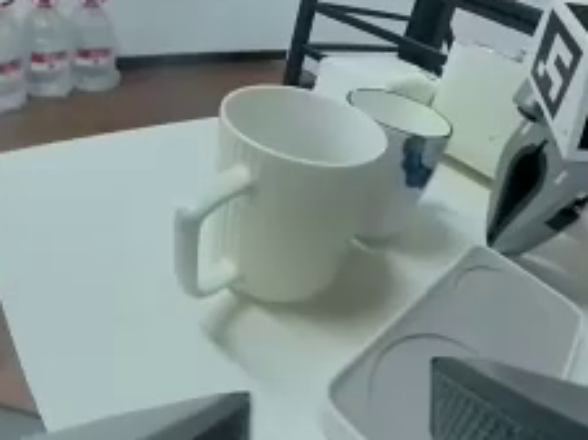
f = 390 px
Prompt: Can you estimate how wide the plain white mug near (279, 220) actually is? A rough figure will do. Spell it out.
Response: seventy-one millimetres

Prompt: Need the plain white mug near (279, 220)'s length. A rough figure will do. Spell it out.
Response: one hundred fourteen millimetres

Prompt: So how far is the grey tray near (487, 308) from the plain white mug near (279, 220)? A rough figure will do. Spell it out.
Response: one hundred forty millimetres

Prompt: Who's closer to the camera, the grey tray or the plain white mug near (279, 220)?
Response: the plain white mug

